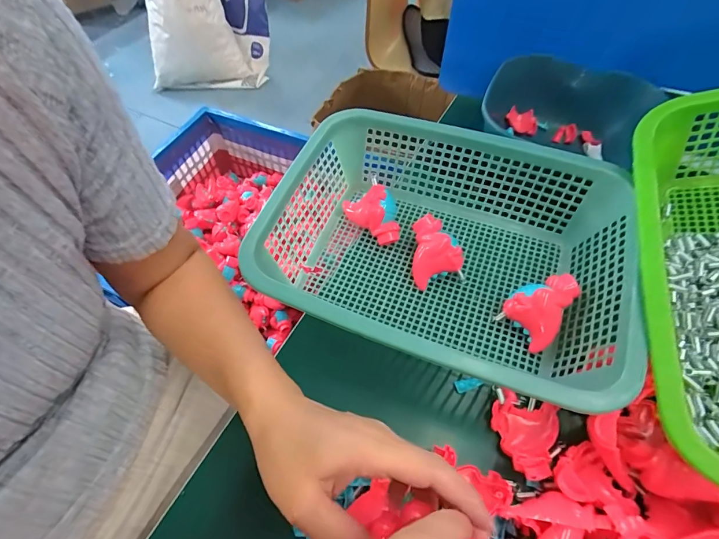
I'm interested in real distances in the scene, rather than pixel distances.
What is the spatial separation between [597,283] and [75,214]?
1.424ft

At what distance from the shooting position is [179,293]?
312 mm

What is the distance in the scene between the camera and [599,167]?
392 mm

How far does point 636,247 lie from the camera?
34.7 centimetres

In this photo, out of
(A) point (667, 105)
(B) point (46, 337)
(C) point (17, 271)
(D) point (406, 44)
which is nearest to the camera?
(C) point (17, 271)

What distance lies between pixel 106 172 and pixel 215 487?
0.265 metres

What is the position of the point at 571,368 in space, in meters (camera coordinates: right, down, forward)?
(0.194, 0.092, 0.346)

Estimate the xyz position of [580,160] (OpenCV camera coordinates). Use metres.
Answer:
(0.226, -0.112, 0.397)

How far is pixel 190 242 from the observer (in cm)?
33.9

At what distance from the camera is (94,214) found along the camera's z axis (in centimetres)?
22.9

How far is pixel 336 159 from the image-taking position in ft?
1.511

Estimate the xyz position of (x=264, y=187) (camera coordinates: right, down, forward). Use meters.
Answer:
(-0.264, -0.225, 1.012)

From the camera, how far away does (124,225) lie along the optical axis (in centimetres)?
25.1

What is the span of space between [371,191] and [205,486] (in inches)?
13.63

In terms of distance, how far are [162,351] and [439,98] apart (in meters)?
1.058

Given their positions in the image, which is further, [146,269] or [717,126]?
[717,126]

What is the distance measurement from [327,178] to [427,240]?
5.66 inches

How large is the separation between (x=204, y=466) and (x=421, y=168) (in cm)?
39.8

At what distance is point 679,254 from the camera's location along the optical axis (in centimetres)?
38.1

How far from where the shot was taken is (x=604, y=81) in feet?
1.722

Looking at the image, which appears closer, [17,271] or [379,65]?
[17,271]

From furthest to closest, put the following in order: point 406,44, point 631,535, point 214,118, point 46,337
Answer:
point 406,44 → point 214,118 → point 631,535 → point 46,337

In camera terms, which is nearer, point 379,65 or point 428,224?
point 428,224
